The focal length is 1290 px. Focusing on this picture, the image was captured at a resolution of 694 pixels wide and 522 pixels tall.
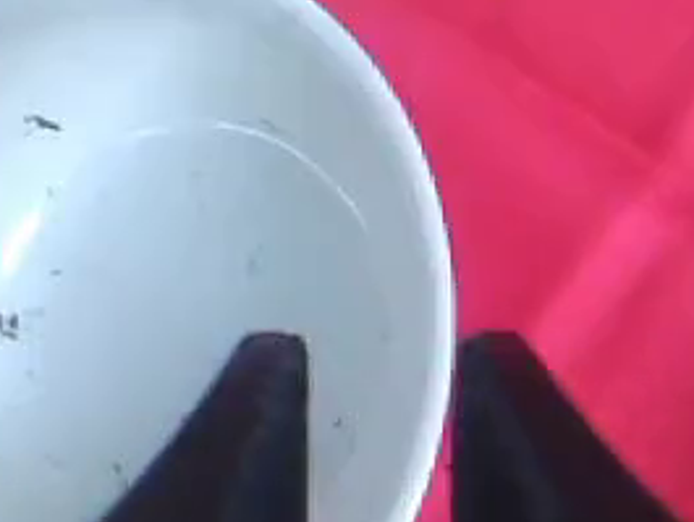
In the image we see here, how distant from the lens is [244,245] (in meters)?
0.245

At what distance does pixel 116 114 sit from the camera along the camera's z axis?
24.9 cm

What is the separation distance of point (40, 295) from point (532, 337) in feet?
0.321

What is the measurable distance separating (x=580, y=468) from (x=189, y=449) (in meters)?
0.028

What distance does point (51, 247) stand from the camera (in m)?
0.259

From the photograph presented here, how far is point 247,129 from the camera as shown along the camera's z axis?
0.800 ft

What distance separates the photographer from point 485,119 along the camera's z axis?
23.5 centimetres

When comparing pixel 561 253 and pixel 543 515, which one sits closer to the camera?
pixel 543 515

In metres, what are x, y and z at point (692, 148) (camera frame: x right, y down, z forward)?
(0.059, -0.019, 0.220)

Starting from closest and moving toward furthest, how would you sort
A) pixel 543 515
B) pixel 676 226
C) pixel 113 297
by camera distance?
pixel 543 515, pixel 676 226, pixel 113 297

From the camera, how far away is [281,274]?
0.790 ft

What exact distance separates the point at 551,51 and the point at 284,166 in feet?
0.177

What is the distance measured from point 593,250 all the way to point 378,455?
50mm

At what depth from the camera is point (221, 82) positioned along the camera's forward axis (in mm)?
238

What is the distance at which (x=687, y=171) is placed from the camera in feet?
0.723

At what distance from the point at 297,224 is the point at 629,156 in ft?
0.202

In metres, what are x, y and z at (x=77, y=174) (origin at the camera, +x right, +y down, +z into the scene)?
(-0.053, -0.017, 0.256)

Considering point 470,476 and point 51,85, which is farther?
point 51,85

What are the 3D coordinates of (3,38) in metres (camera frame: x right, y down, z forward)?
(-0.061, -0.039, 0.228)

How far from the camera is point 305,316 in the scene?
238 mm

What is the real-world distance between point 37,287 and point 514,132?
0.099 meters

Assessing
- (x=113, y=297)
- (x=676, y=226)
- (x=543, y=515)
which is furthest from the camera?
(x=113, y=297)
